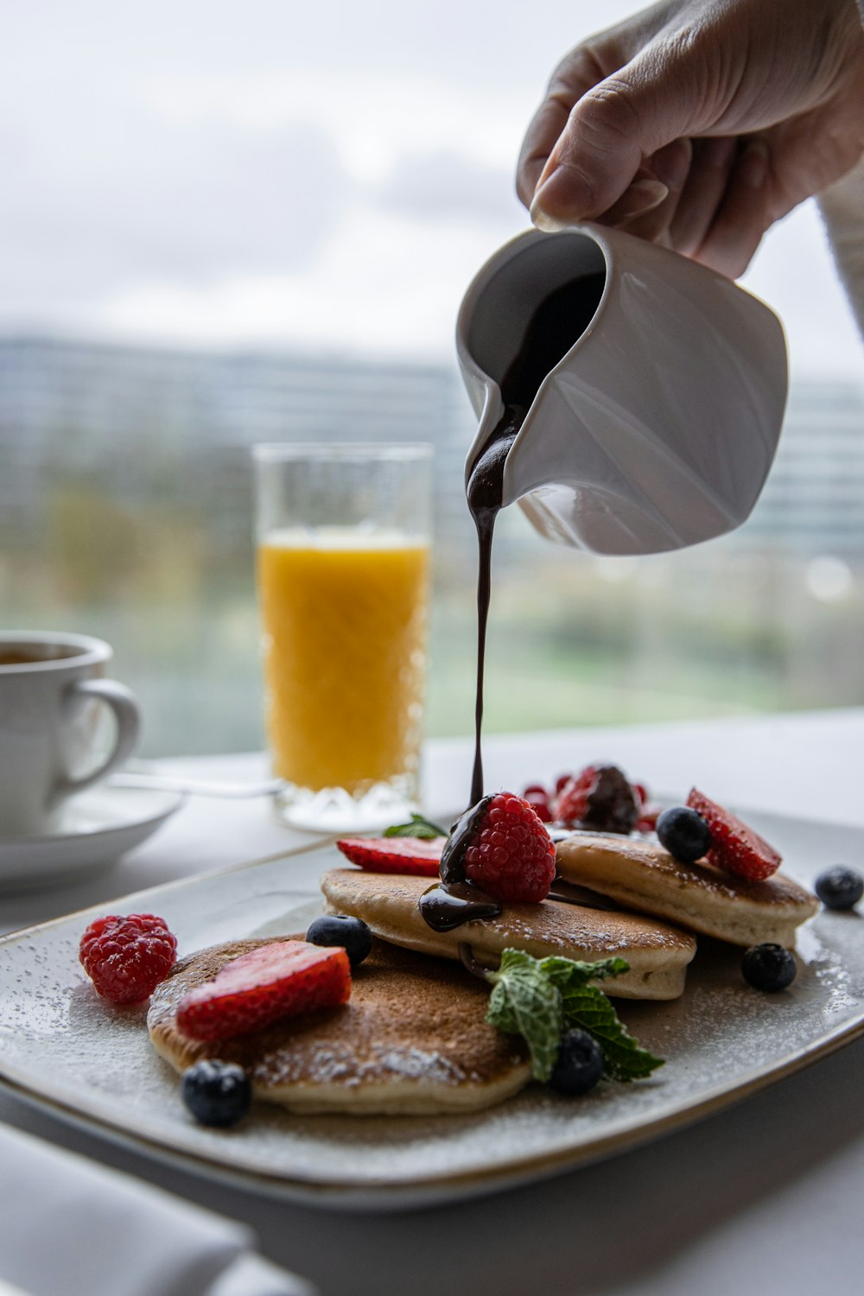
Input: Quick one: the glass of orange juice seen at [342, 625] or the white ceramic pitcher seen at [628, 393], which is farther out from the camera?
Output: The farther one is the glass of orange juice.
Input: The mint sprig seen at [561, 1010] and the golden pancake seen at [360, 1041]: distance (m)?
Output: Roughly 0.045 m.
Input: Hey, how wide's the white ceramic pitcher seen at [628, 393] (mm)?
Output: Probably around 84 mm.
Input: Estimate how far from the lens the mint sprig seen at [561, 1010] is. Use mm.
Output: Around 389 mm.
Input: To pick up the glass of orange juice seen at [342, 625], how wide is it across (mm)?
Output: Around 57 mm across.
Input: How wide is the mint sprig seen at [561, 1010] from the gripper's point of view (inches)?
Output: I'd put it at 1.1 in.
